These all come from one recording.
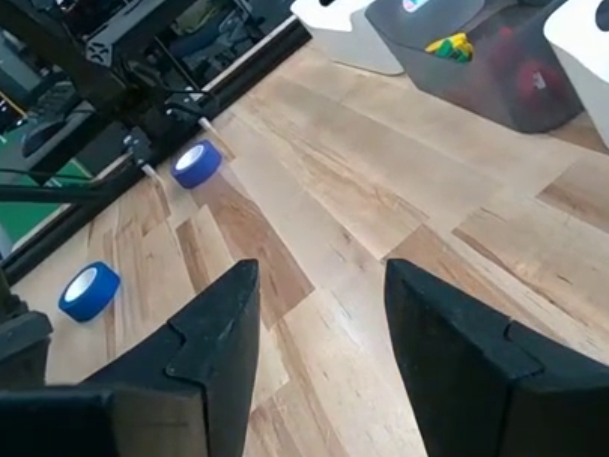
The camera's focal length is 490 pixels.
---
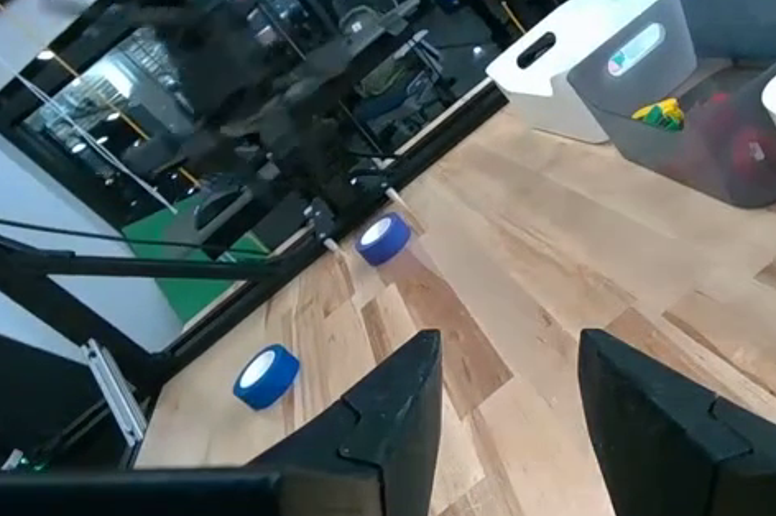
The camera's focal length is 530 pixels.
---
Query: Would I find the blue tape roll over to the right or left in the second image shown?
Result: Left.
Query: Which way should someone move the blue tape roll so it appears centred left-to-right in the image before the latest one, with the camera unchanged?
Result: Right.
